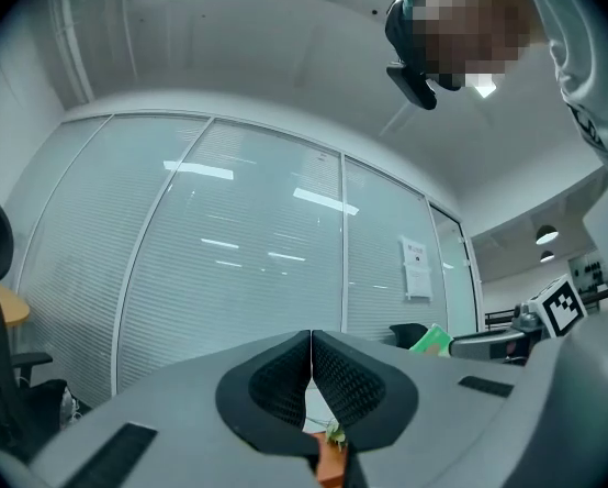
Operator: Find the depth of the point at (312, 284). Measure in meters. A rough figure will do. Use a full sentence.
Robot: Relative to the camera, the point at (312, 284) sits at a depth of 0.90 meters.
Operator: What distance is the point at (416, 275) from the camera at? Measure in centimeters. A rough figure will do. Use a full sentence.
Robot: In this image, the depth of the point at (416, 275) is roughly 119 centimeters.
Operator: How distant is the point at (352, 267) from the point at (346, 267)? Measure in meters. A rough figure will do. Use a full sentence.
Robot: The point at (346, 267) and the point at (352, 267) are 0.05 meters apart.
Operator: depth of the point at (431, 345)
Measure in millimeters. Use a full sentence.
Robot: Measured from the camera, the point at (431, 345) is 177 millimeters away.
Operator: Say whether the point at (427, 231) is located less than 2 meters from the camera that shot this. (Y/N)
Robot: Y
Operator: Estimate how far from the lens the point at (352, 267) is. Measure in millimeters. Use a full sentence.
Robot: From the viewpoint of this photo, the point at (352, 267) is 1014 millimeters away.
